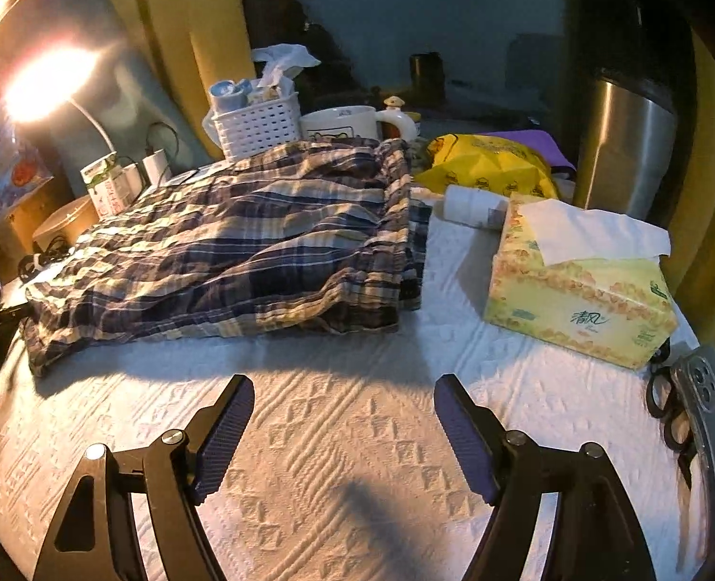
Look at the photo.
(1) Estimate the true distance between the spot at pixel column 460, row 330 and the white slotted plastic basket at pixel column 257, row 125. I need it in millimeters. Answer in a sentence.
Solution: As the crow flies, the spot at pixel column 460, row 330 to the white slotted plastic basket at pixel column 257, row 125 is 312 mm.
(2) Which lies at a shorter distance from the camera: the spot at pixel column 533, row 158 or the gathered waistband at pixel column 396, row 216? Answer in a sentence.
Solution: Of the spot at pixel column 533, row 158 and the gathered waistband at pixel column 396, row 216, nearest the camera position is the gathered waistband at pixel column 396, row 216.
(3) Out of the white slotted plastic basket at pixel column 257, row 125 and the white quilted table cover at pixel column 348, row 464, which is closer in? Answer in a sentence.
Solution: Of the two, the white slotted plastic basket at pixel column 257, row 125 and the white quilted table cover at pixel column 348, row 464, the one nearest the camera is the white quilted table cover.
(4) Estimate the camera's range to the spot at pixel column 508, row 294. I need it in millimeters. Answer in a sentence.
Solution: The depth of the spot at pixel column 508, row 294 is 139 mm.
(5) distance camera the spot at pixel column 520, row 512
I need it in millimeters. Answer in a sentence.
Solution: The range from the camera to the spot at pixel column 520, row 512 is 43 mm.
